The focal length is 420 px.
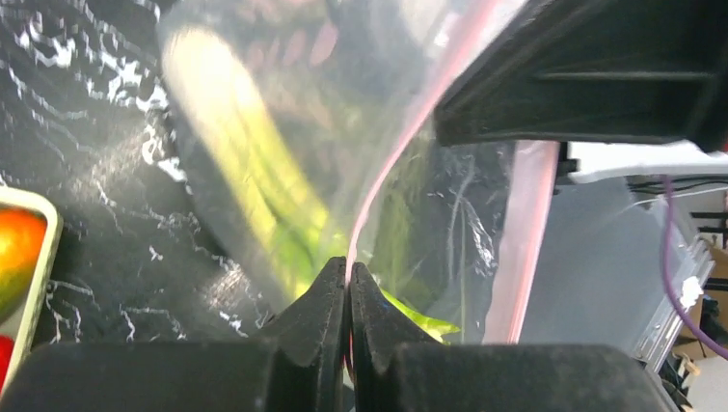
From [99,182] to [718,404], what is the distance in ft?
8.468

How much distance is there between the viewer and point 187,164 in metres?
0.411

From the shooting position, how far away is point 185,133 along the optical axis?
411mm

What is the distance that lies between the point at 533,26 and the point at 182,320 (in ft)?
1.304

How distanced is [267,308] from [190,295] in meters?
0.081

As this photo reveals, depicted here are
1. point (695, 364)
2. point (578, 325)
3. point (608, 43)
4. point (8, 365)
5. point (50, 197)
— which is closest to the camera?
point (608, 43)

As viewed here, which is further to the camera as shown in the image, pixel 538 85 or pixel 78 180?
pixel 78 180

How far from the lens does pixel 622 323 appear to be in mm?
721

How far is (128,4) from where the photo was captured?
0.392 meters

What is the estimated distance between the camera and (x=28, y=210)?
31.6 cm

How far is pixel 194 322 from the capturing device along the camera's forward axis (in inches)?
16.11

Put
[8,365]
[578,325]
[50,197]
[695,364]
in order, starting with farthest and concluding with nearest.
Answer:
[695,364] → [578,325] → [50,197] → [8,365]

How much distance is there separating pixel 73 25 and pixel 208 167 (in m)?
0.170

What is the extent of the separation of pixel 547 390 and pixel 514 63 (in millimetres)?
120

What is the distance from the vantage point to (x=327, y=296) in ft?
0.337

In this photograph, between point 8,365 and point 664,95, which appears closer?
point 664,95

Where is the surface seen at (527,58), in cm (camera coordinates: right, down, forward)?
(5.0, -4.5, 13.0)

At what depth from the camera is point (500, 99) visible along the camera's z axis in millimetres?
140

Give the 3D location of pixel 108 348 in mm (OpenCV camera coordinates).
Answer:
(-21, 12, 33)

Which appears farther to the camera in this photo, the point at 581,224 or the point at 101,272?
the point at 581,224

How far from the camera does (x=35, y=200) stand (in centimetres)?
28.5

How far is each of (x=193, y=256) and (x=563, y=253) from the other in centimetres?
54.4

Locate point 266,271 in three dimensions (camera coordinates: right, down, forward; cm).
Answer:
(-10.5, 7.1, 44.5)
